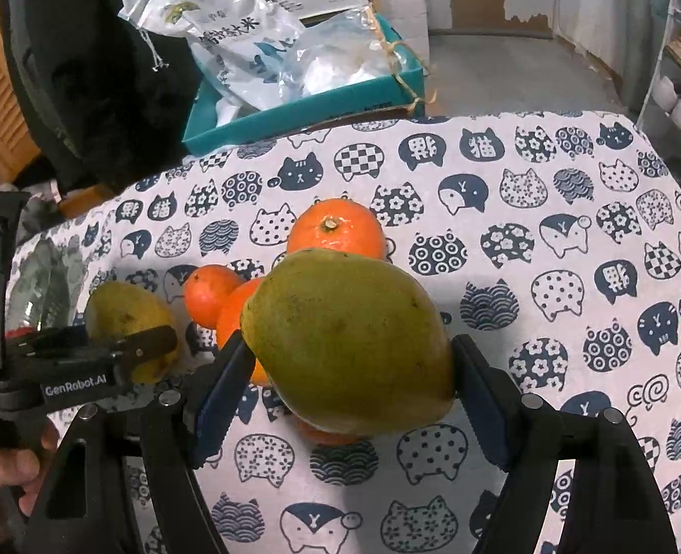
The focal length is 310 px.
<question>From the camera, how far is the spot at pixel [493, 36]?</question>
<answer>I'd estimate 102.0 cm.</answer>
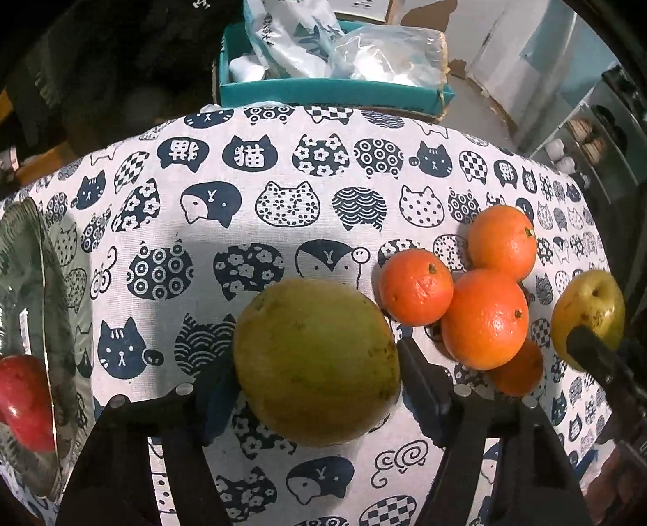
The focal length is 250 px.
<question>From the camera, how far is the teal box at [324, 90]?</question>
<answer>I'd estimate 26.3 cm.</answer>
